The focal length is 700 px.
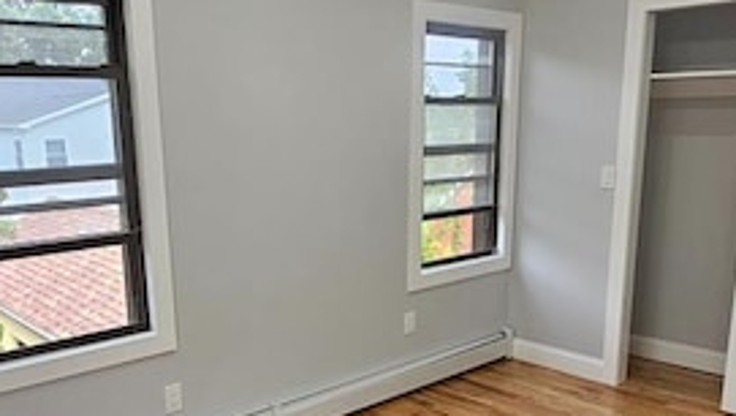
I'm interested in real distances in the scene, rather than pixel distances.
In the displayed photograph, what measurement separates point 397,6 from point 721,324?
8.66ft

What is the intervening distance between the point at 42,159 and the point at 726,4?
320 cm

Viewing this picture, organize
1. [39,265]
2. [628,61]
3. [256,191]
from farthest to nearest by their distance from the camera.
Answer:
[628,61], [256,191], [39,265]

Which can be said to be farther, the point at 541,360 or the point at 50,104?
the point at 541,360

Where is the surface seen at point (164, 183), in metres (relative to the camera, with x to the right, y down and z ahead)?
(-0.81, -0.08, 2.81)

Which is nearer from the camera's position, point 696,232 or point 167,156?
point 167,156

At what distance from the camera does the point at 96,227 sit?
2.74 m

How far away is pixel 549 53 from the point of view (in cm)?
413

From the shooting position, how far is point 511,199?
170 inches

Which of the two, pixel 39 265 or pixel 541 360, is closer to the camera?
pixel 39 265

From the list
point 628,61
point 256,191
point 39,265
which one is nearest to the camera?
point 39,265

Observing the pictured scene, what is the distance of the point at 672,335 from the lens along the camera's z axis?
14.3 ft

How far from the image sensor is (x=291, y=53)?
3200mm

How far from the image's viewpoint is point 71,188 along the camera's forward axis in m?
2.66

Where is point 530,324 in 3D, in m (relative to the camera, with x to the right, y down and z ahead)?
(1.02, 0.75, 4.35)

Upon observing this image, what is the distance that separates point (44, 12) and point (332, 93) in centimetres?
127

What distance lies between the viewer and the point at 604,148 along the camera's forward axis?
3926 mm

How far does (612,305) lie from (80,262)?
110 inches

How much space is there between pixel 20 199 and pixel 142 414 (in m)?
0.98

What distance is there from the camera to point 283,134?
3.20 meters

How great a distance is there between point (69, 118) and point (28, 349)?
87 centimetres

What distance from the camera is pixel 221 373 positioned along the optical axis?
306 centimetres

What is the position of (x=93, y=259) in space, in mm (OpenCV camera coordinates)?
(-1086, 216, 2753)
